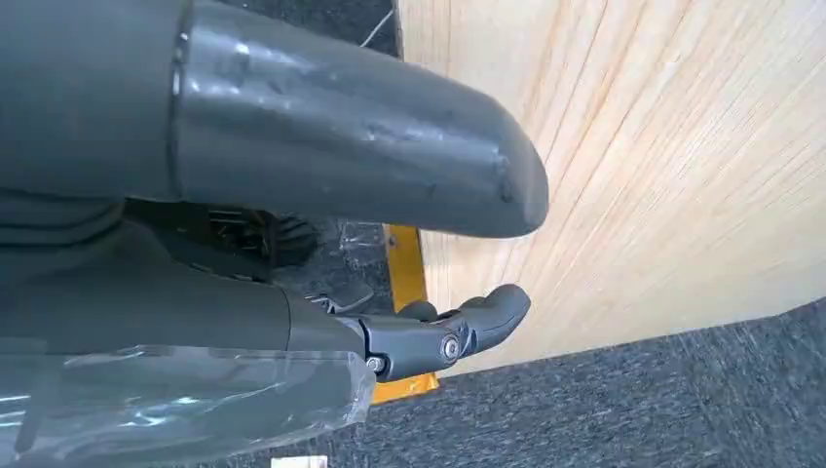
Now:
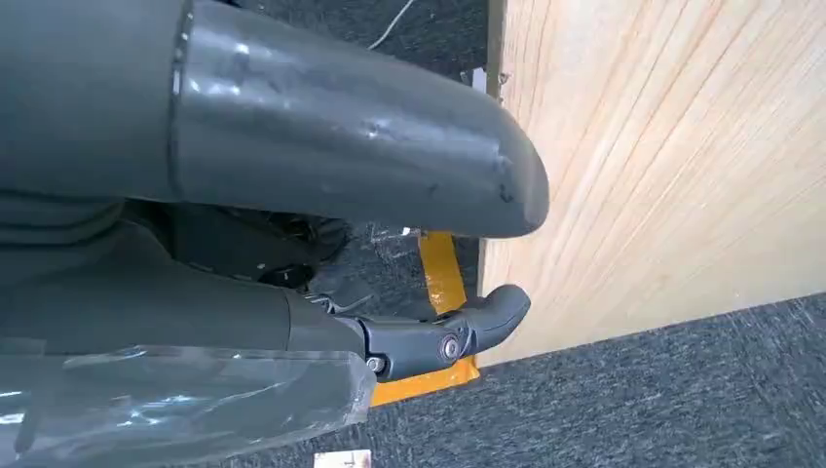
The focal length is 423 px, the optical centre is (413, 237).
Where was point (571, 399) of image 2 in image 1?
[526, 412]
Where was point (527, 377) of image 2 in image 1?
[485, 389]
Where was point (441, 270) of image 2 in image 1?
[406, 279]
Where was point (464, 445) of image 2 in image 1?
[419, 454]
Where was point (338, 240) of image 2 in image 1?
[306, 246]
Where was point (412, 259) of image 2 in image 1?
[380, 267]
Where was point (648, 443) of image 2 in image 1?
[596, 456]
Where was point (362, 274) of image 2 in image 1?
[329, 280]
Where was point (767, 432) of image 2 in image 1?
[707, 449]
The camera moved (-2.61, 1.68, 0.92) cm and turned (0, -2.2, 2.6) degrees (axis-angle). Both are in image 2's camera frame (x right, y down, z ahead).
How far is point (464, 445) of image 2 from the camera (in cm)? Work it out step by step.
Same point in image 1: (419, 454)
Lens distortion: small
With the camera's turn undone = (419, 454) rotated by (0, 2.2, -2.6) degrees = (445, 454)
Shift in x = 445 - 464 = -19 px
Pixels from centre = 445 - 413 = 32 px
Depth = (focal length * move right - pixels from centre * move ahead) / shift = (423 * (-2.61) - 32 * 0.92) / (-19) = (-1104.03 - 29.44) / (-19) = -1133.47 / (-19) = 59.7 cm
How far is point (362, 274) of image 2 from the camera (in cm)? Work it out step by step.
Same point in image 1: (329, 280)
Lens distortion: small
With the camera's turn undone = (329, 280) rotated by (0, 2.2, -2.6) degrees = (348, 283)
Shift in x = 348 - 362 = -14 px
Pixels from centre = 348 - 413 = -65 px
Depth = (focal length * move right - pixels from centre * move ahead) / shift = (423 * (-2.61) - (-65) * 0.92) / (-14) = (-1104.03 - (-59.8)) / (-14) = -1044.23 / (-14) = 74.6 cm
